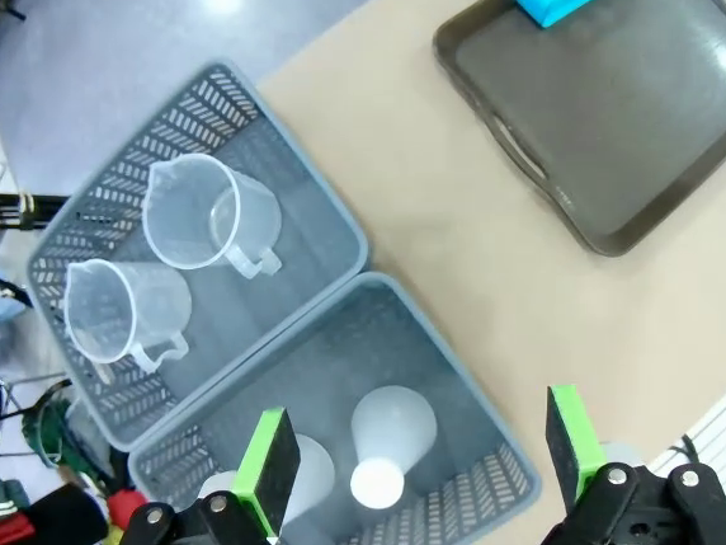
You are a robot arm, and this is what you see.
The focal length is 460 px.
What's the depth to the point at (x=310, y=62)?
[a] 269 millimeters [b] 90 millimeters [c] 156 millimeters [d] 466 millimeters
d
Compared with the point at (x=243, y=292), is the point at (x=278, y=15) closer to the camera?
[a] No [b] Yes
a
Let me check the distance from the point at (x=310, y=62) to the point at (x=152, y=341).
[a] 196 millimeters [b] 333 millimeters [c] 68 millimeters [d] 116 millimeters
b
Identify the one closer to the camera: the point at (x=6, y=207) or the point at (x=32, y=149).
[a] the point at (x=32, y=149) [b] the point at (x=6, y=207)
b
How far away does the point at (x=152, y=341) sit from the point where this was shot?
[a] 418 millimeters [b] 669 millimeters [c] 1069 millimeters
a
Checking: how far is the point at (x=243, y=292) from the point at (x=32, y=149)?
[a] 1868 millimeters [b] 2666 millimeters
a
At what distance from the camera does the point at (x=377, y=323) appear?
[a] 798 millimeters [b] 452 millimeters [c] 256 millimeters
b
